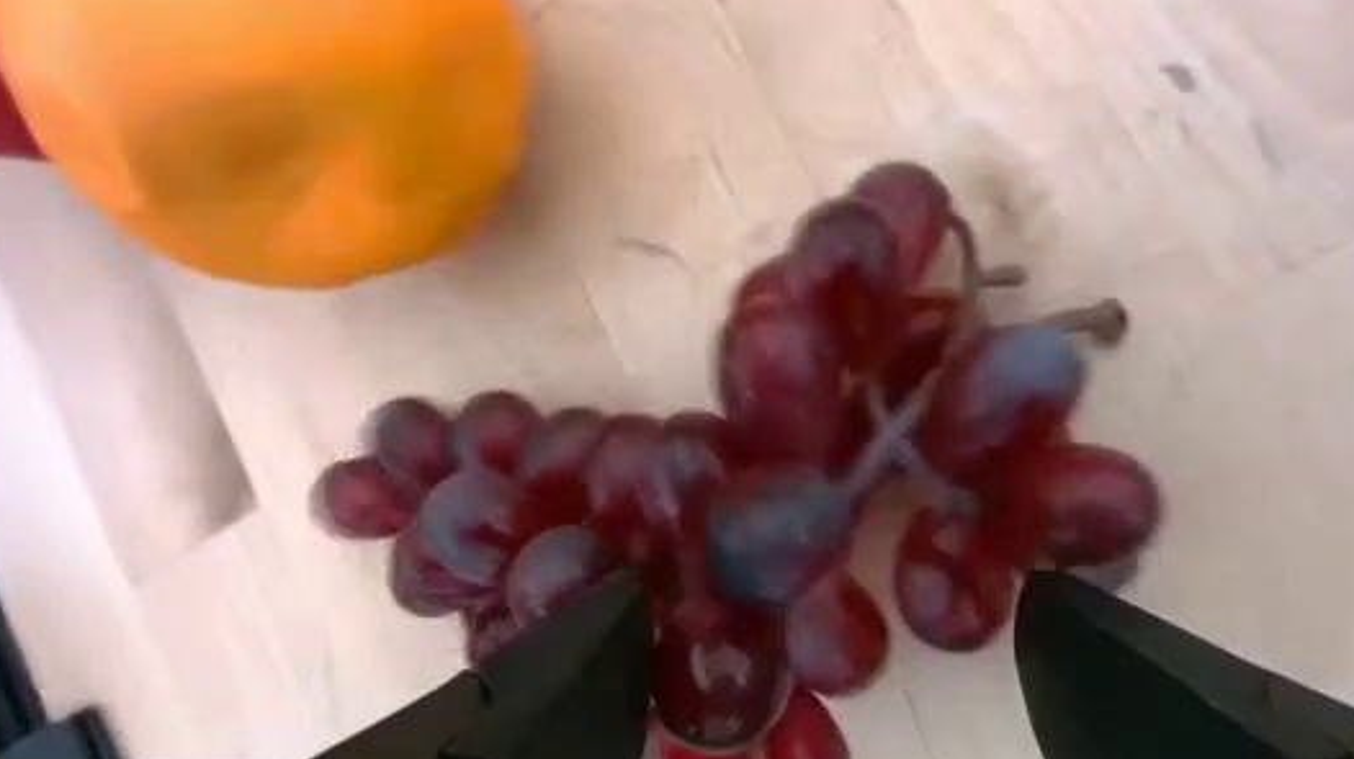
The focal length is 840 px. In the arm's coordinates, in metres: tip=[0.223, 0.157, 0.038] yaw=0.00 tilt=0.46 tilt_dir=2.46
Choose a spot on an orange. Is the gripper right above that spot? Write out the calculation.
Orange: at (261, 106)
Going straight down, the gripper lands at: (835, 596)
Offset right in the image ≈ -0.073 m
Offset up in the image ≈ 0.066 m
Image right, in the arm's axes = (cos(yaw), sin(yaw)) = (cos(0.00), sin(0.00)) = (1.000, 0.000)
Image up, in the arm's axes = (-sin(yaw), cos(yaw)) = (0.000, 1.000)
Move = offset right × image right + offset up × image up = -0.073 × (1.000, 0.000) + 0.066 × (0.000, 1.000) = (-0.073, 0.066) m
Goal = tip + move = (0.223, 0.157) + (-0.073, 0.066) = (0.150, 0.223) m
Distance to move = √((-0.073)² + 0.066²) = 0.098 m
Lined up (within 0.02 m)? 0.098 ≥ 0.02, so no
